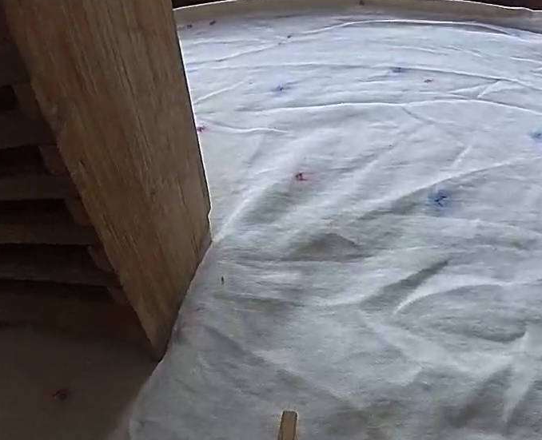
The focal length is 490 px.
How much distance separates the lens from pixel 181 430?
12.6 cm

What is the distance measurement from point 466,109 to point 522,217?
87mm

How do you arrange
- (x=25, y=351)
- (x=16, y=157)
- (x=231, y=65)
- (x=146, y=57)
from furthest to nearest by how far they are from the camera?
(x=231, y=65) > (x=25, y=351) > (x=146, y=57) > (x=16, y=157)

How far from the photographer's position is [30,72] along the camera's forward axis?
8.4 centimetres

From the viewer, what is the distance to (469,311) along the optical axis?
147 millimetres

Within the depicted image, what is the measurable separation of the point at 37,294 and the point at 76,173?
0.056 metres

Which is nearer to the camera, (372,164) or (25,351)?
(25,351)

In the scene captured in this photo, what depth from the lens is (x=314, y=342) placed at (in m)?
0.144

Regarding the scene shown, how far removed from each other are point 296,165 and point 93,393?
125 mm

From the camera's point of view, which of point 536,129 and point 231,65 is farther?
point 231,65

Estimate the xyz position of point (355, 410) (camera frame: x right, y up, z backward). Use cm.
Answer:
(2.3, -5.1, -12.6)

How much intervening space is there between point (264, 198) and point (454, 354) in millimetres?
98

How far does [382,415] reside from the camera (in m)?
0.124

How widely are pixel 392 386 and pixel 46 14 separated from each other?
0.415ft

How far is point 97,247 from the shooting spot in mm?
116

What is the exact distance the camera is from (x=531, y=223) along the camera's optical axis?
17.4 cm

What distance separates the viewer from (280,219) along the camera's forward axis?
0.188 m

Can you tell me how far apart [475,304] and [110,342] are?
0.120 meters

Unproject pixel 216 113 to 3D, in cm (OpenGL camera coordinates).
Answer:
(-2.9, 5.7, -25.8)

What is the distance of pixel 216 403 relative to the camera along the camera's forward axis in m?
0.132

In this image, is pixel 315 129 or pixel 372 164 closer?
pixel 372 164

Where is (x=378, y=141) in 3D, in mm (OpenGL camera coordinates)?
(49, 37, -223)

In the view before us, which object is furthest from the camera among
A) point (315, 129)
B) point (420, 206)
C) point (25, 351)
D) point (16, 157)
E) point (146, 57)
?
point (315, 129)
